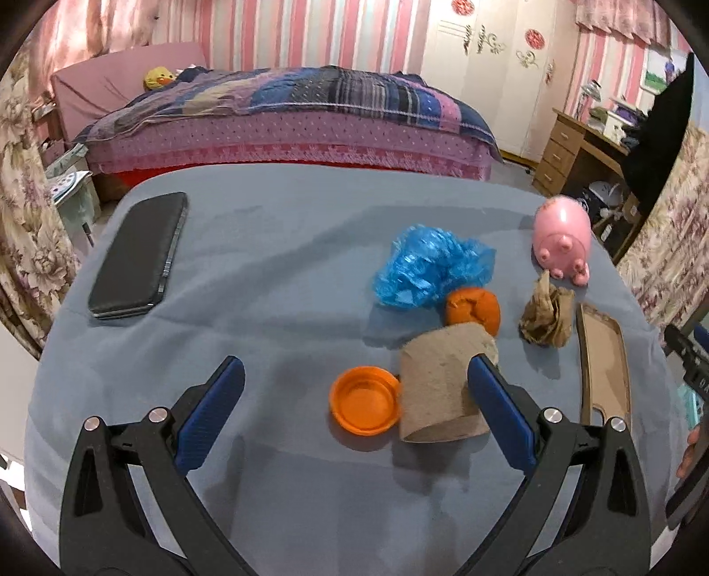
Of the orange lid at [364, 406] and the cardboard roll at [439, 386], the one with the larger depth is the orange lid.
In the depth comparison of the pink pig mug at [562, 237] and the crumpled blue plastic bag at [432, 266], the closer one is the crumpled blue plastic bag.
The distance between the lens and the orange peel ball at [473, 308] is 173 mm.
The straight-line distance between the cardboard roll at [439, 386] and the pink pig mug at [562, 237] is 217 mm.
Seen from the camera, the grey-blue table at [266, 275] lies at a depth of 199 mm.
